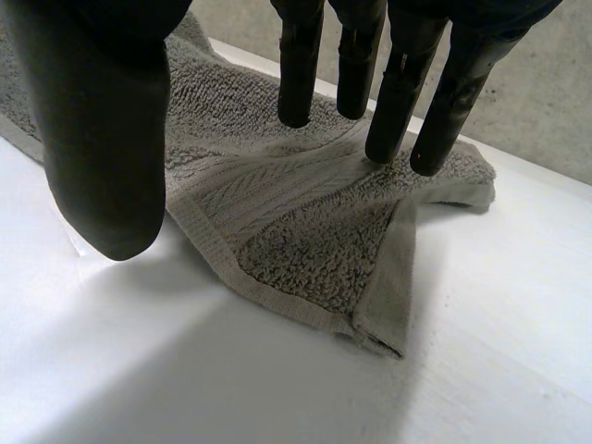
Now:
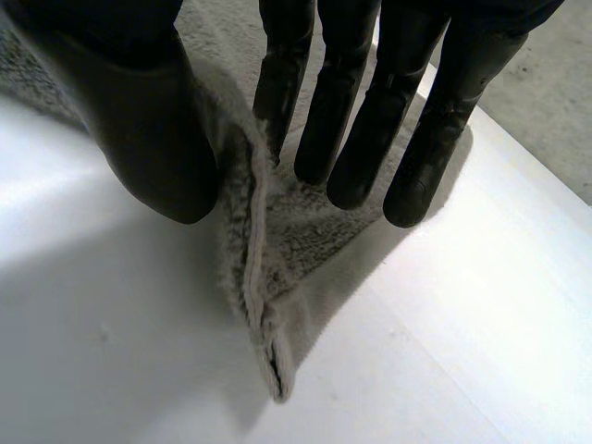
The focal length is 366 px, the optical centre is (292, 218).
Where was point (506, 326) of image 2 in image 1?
out of view
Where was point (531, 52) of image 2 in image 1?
[493, 75]
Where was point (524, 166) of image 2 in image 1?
[535, 174]
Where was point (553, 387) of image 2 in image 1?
out of view
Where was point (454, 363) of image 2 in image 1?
out of view
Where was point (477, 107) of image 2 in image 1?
[464, 136]
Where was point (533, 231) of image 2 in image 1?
[588, 233]
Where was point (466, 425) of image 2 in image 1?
out of view
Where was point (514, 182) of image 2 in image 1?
[539, 192]
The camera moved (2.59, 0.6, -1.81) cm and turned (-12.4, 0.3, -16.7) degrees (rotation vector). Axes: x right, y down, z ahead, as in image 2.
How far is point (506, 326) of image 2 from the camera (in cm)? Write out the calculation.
Match in image 1: out of view, so can't triangulate
Depth ≈ 20.2 cm
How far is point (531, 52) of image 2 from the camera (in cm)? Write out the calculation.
Match in image 1: (493, 75)
Lens distortion: small
With the camera's turn undone = (493, 75) rotated by (12.4, -0.3, 16.7) degrees = (558, 49)
Shift in x = 558 - 531 = 27 px
Pixels from centre = 558 - 292 = 266 px
Depth = (focal length · move right - pixels from centre · move ahead) / shift = (366 · 2.59 - 266 · (-1.81)) / 27 = (947.94 - (-481.46)) / 27 = 1429.4 / 27 = 52.9 cm
